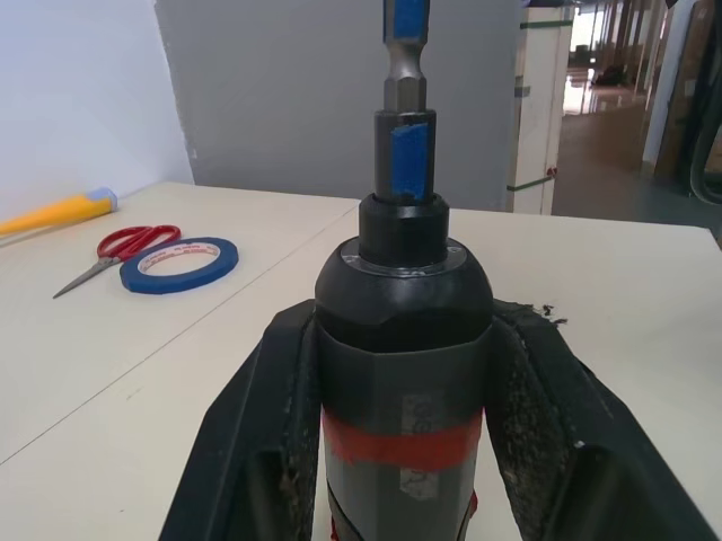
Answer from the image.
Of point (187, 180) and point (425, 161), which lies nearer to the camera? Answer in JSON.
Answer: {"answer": "point (425, 161)"}
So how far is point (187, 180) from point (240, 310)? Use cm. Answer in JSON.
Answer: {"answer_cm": 51.3}
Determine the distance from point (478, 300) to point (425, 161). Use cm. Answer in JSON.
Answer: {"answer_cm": 2.5}
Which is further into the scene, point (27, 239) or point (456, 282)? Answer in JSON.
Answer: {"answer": "point (27, 239)"}
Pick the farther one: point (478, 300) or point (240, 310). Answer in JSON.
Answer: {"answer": "point (240, 310)"}
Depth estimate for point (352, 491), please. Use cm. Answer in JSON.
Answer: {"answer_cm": 8.9}
